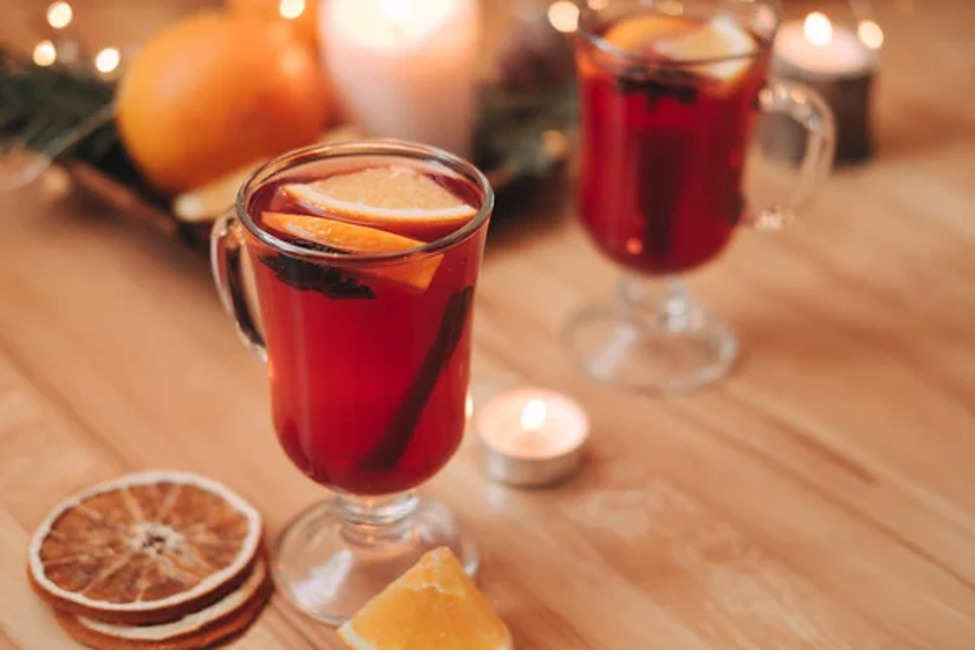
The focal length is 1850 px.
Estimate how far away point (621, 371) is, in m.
0.687
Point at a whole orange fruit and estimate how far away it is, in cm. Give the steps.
Position in the image: (218, 99)
Endpoints: (119, 130), (317, 67)
Apparent span = sqrt((317 - 119)^2 + (130 - 67)^2) = 208 px
Physical span ≈ 8.1 cm
Depth = focal length * physical span / apparent span = 1850 * 8.1 / 208 = 72.0 cm
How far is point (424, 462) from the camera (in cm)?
56.3
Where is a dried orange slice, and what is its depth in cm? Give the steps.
Position in the image: (145, 548)
Endpoints: (28, 567), (260, 528)
Apparent span = sqrt((260 - 28)^2 + (567 - 528)^2) = 235 px
Physical span ≈ 7.3 cm
Depth = focal length * physical span / apparent span = 1850 * 7.3 / 235 = 57.5 cm
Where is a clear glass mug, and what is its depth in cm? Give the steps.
Position in the image: (359, 376)
Endpoints: (350, 145), (363, 603)
Apparent span = sqrt((363 - 350)^2 + (603 - 145)^2) = 458 px
Physical span ≈ 13.7 cm
Depth = focal length * physical span / apparent span = 1850 * 13.7 / 458 = 55.3 cm
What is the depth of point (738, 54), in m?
0.634
